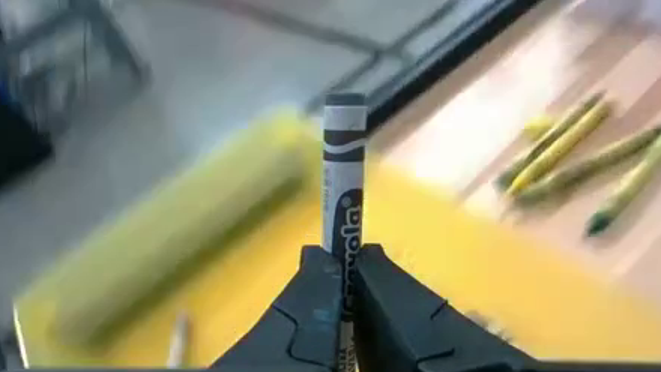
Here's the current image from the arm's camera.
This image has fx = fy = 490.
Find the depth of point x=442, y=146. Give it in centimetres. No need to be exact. It's about 33 cm away.
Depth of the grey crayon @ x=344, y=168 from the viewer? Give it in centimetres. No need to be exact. It's 9 cm away.
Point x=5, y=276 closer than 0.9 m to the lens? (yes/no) no
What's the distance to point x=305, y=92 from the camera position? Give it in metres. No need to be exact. That's 2.17 m.
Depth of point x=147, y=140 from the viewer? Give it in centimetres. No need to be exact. Around 229 cm.
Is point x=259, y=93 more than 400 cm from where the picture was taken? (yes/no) no
